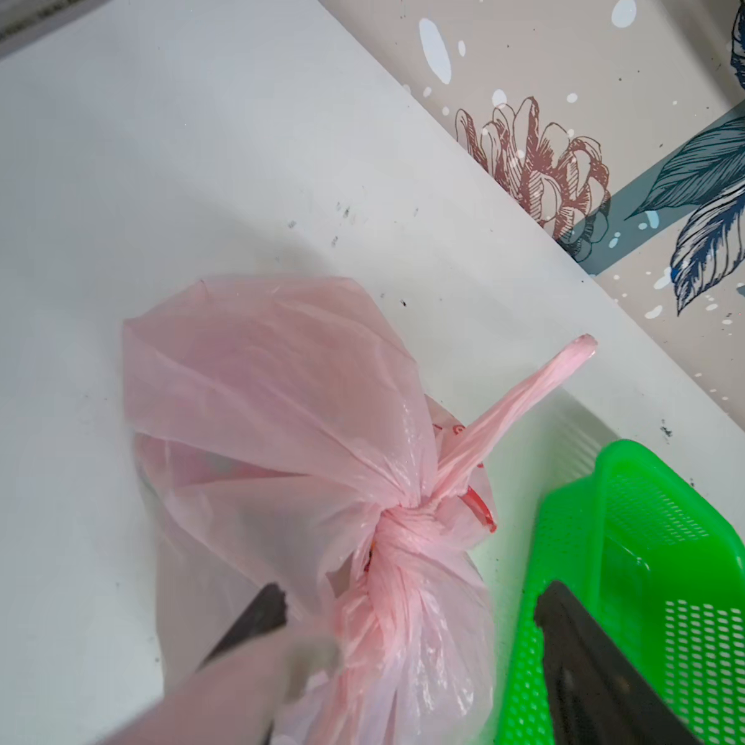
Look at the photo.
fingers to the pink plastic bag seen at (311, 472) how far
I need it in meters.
0.088 metres.

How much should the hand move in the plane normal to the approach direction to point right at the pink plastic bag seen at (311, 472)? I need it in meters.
0.041 metres left; 0.027 metres down.

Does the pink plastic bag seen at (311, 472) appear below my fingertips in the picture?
No.

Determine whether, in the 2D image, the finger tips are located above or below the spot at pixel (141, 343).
Below.

